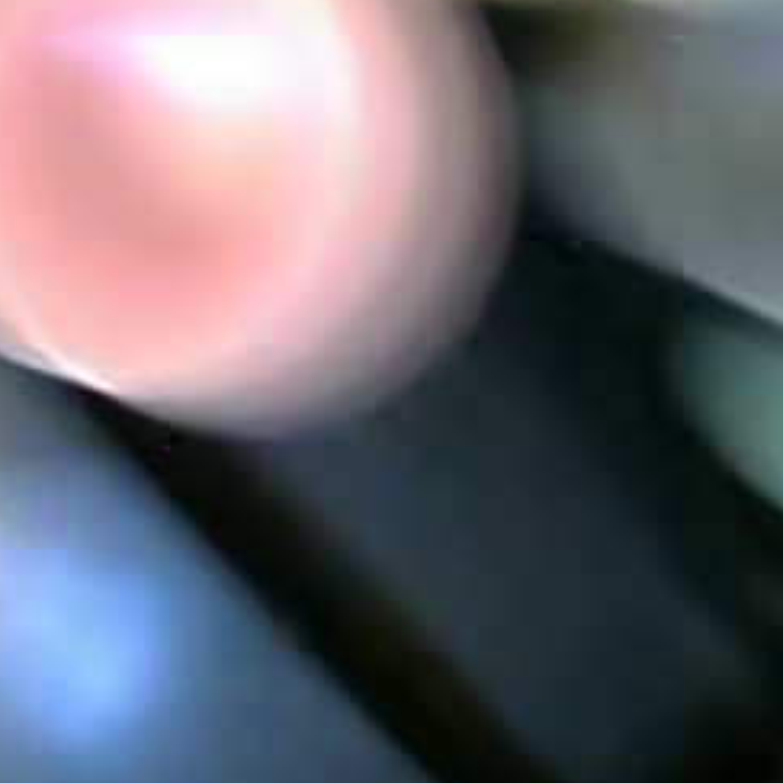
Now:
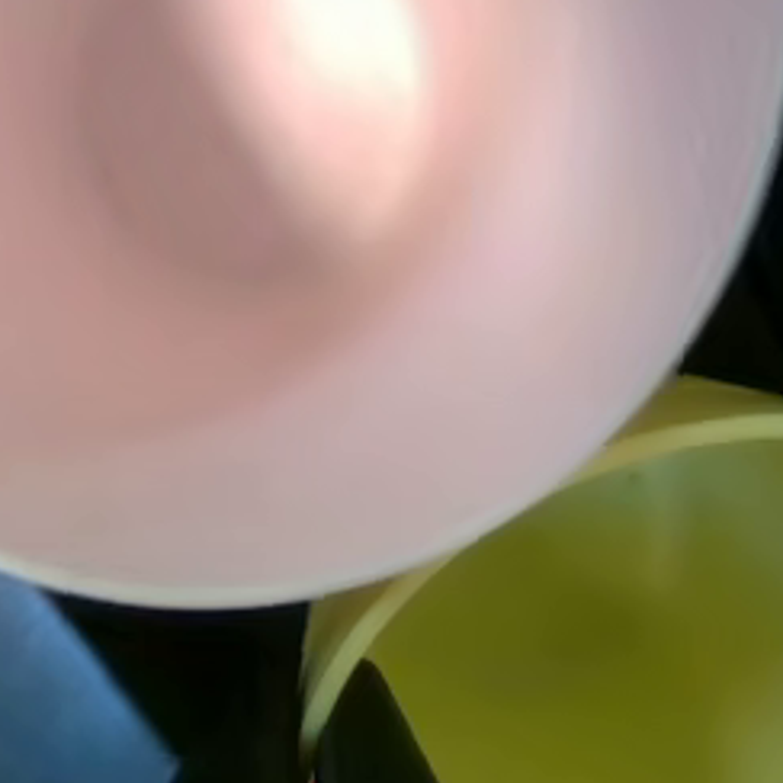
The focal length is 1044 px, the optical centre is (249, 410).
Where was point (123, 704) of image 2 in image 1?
[80, 549]
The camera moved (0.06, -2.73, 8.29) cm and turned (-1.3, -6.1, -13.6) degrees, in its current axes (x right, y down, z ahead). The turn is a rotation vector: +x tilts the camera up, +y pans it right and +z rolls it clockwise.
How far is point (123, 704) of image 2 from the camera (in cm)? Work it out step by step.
In image 1: (80, 549)
Lens distortion: small
With the camera's turn undone = (80, 549) rotated by (1.3, 6.1, 13.6) degrees = (167, 494)
Disparity in y = 494 - 704 = -210 px
Pixels from centre = 494 - 410 = 84 px
Depth = (focal length × move down - pixels from centre × move ahead) / disparity = (1044 × (-2.73) - 84 × 8.29) / (-210) = (-2850.12 - 696.36) / (-210) = -3546.48 / (-210) = 16.9 cm
